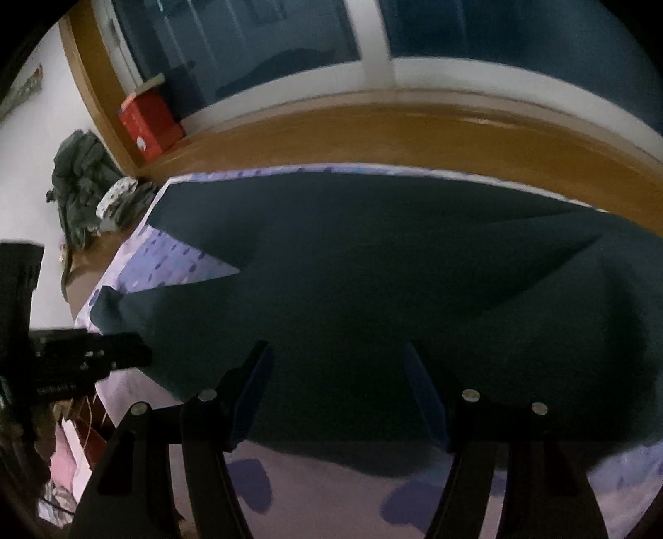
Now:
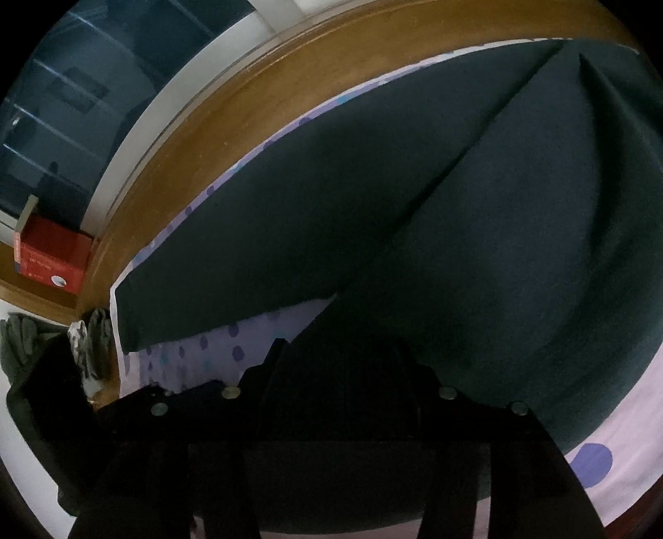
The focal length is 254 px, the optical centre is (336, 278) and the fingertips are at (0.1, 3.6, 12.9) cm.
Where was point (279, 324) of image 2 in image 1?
[217, 268]
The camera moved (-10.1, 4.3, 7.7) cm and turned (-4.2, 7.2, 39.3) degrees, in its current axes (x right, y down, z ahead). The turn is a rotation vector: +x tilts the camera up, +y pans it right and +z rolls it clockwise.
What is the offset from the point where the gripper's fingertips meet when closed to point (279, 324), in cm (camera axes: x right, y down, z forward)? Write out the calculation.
In image 1: (217, 268)
Lens distortion: too large to triangulate
Depth ≈ 16.9 cm
Right of the camera = (x - centre x) × depth / focal length = (279 - 336) × 16.9 / 254 = -3.8 cm
Down from the camera = (y - centre y) × depth / focal length = (324 - 278) × 16.9 / 254 = 3.1 cm
Offset = (right, down, depth) - fingertips = (-3.8, 3.1, 16.9) - (0.1, 3.6, 12.9) = (-3.9, -0.5, 4.0) cm
Would the fingertips close on that exact spot? no
